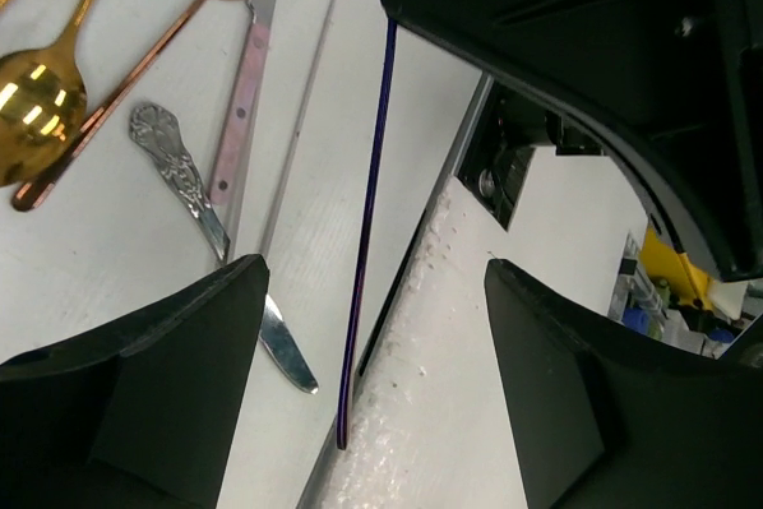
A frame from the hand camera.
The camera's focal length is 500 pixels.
Input: Along the gripper's axis, how far is the thin pale stick at (x=297, y=126) ahead of the jaws?
A) 180 millimetres
B) 96 millimetres
C) 337 millimetres
D) 51 millimetres
Output: A
Input: To center the gripper on the thin pale stick at (x=297, y=126), go left or right?
A) right
B) left
Output: B
